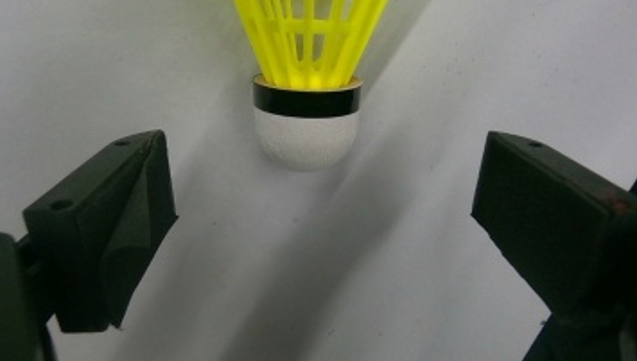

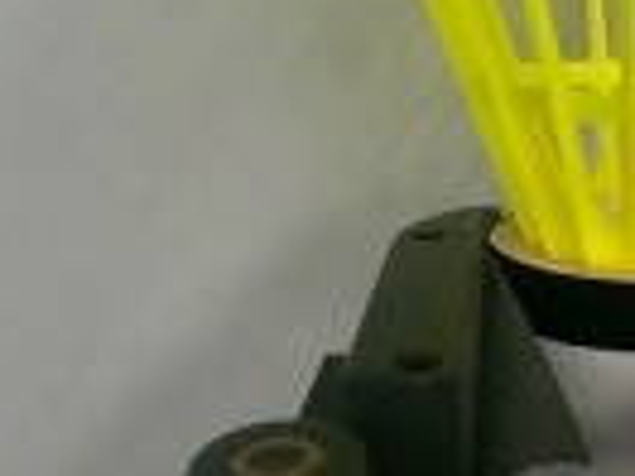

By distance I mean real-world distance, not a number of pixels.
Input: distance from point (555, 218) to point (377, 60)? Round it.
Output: Somewhere around 0.04 meters.
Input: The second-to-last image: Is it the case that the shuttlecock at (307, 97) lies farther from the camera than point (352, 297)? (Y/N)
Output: N
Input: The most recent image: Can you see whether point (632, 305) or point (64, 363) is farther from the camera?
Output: The farther one is point (64, 363).
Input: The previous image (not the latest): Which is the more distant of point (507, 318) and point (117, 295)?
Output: That would be point (507, 318).
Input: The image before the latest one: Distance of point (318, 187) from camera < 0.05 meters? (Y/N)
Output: N
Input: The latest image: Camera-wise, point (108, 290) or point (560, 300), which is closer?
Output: Point (560, 300) is closest.
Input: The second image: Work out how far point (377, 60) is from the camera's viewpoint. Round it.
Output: Somewhere near 0.12 meters.
